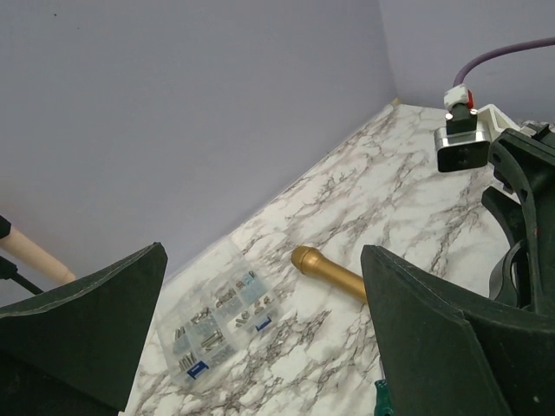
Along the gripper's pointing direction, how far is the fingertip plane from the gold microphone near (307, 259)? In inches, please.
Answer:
Close to 8.8 inches.
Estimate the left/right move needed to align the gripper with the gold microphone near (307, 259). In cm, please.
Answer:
About 5.3 centimeters right.
